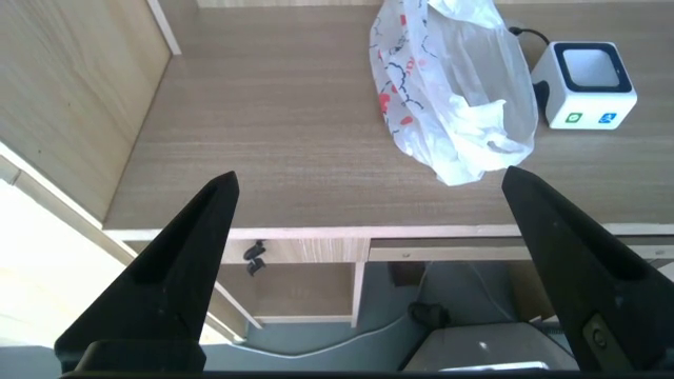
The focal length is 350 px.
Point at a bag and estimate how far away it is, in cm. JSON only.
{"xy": [486, 110], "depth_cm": 34.0}
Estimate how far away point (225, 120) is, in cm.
50.0
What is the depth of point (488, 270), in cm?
112.5
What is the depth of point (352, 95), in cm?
53.0
